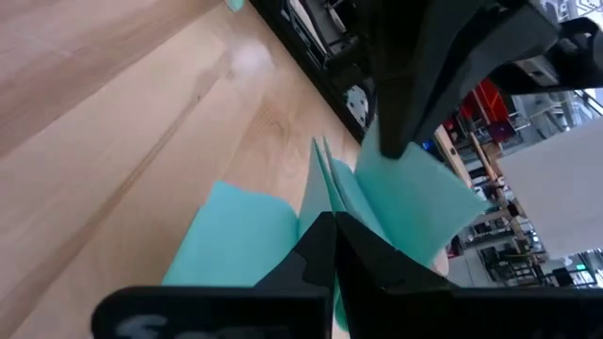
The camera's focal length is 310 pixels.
(1) The point at (359, 260) from the point at (564, 112), distance (inches)? Round it.
Solution: The distance is about 219 inches.
(2) Estimate depth: the point at (85, 157). I need it in inches. Round it.
Solution: Around 6 inches.
(3) The point at (42, 133) is how far from the camera (inches)? Round it.
Solution: The camera is 6 inches from the point at (42, 133).
(4) how far away is the point at (359, 260) from the camera in this shot
I need it in inches. Round it.
Solution: Approximately 3 inches.
(5) Looking at this photo, what's the depth of the point at (564, 112) (inches)? Round it.
Solution: About 165 inches from the camera.
(6) How long would a straight line from the point at (42, 133) to the point at (365, 107) be (inches)? Round it.
Solution: Just about 17 inches.
(7) How far are the point at (280, 19) and the point at (565, 223) from each other (inches)? Round it.
Solution: I'd say 17 inches.
(8) the depth at the point at (365, 107) (inches)? Round it.
Solution: Depth: 19 inches.
